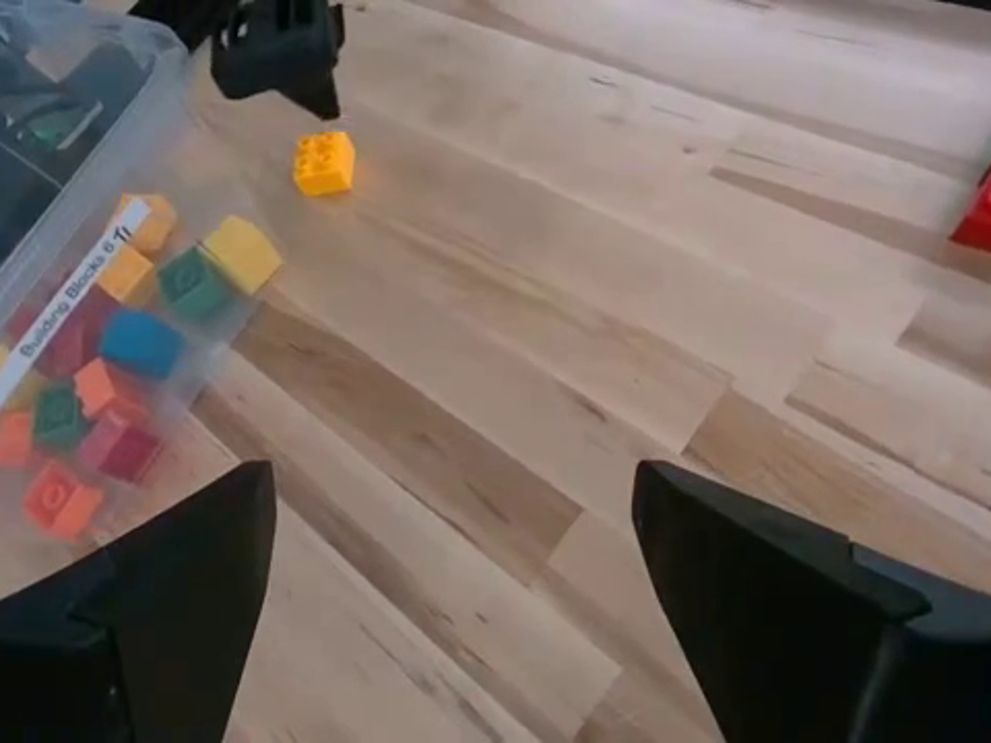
If the picture were rotated 90 degrees to the left, would the green brick located at (x=62, y=424) sit below or above the yellow block located at (x=236, y=246)?

Below.

If a scanner bar swept this photo starting at its right side, which would it pass over sooner, the yellow block located at (x=236, y=246) or the green brick located at (x=62, y=424)?

The yellow block.

